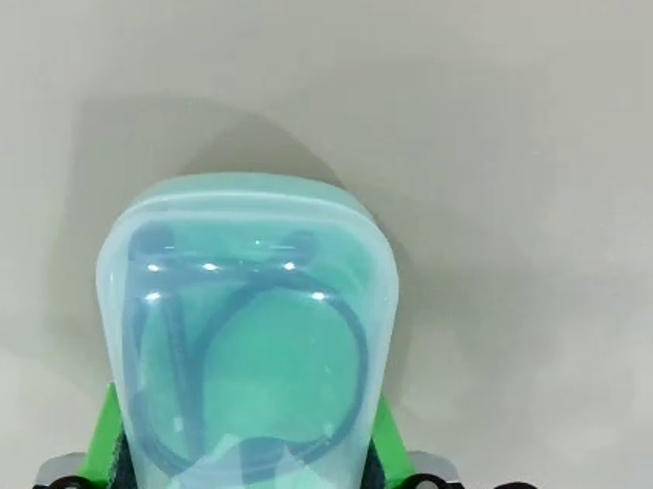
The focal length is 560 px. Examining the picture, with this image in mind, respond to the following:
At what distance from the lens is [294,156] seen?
0.122 metres

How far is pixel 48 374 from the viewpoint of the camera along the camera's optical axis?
14.8 centimetres

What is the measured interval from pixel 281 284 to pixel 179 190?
0.091 ft

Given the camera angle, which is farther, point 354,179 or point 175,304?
point 354,179

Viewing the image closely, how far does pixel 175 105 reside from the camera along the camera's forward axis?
0.115 m

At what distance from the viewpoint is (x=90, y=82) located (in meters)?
0.111

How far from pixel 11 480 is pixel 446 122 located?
19.1 centimetres

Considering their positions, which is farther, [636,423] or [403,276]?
[636,423]

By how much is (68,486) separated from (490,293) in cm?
11.0

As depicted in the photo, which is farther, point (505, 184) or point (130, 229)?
point (505, 184)

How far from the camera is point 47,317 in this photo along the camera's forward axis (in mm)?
139

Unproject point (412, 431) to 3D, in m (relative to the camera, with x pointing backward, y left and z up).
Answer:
(-0.163, -0.027, -0.057)

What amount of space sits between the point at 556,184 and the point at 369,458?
3.08 inches

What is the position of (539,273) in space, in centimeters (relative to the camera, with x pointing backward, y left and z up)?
(-13.8, -5.6, -0.7)

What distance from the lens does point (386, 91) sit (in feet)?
0.381

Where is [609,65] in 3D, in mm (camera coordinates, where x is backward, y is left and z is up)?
(-114, -66, 42)

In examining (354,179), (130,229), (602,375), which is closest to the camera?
(130,229)

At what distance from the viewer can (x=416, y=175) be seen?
12.5cm

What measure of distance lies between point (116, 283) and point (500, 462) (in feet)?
0.458

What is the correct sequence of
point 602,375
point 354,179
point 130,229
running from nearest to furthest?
point 130,229 < point 354,179 < point 602,375

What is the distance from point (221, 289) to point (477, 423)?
10.4cm

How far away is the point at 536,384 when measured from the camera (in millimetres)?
156

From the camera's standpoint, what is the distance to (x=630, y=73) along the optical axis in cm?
11.5
